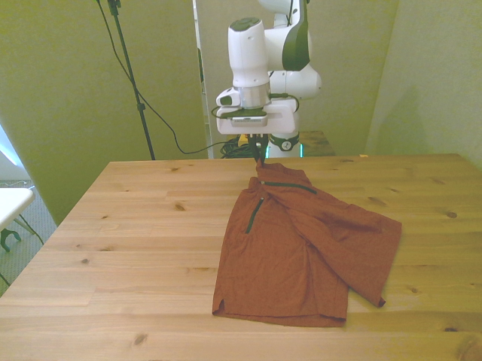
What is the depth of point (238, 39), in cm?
61.1
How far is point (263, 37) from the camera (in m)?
0.631
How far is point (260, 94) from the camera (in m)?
0.673
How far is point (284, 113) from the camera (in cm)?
69.9
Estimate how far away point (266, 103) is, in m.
0.694
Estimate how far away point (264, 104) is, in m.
0.702
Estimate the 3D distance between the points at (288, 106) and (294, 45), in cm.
13.2
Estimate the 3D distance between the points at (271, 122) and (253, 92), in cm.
9.2
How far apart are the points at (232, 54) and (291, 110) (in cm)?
18.5
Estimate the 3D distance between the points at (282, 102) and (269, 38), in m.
0.147
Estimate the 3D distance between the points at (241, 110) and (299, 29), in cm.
22.0
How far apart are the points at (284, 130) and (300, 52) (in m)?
0.179
